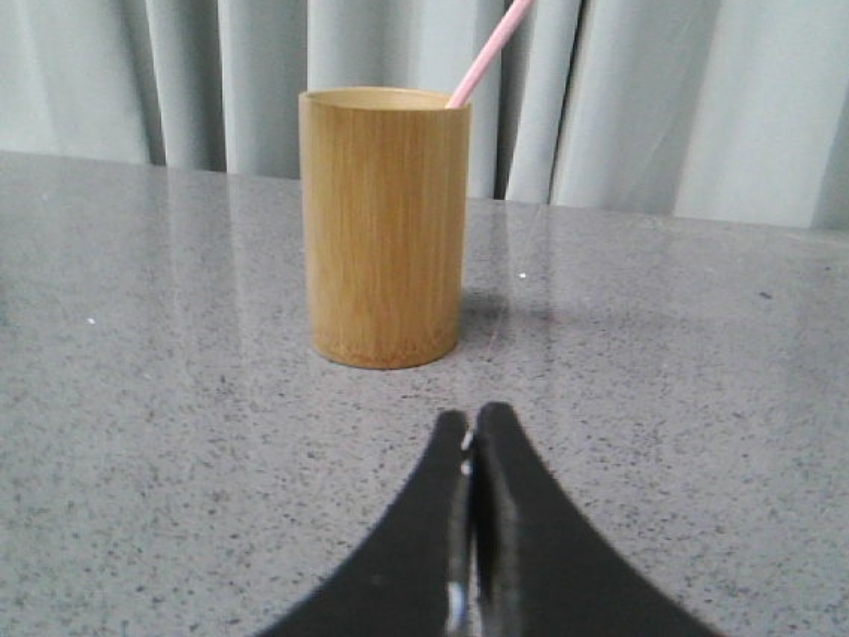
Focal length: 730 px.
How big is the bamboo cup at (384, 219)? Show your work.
Physical size ≈ 14.7 cm
Endpoints: (384, 88), (384, 367)
Size in pixels = 367 - 88 = 279 px
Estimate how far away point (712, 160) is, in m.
0.686
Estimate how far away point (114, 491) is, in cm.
26.5
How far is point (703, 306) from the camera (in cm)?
46.5
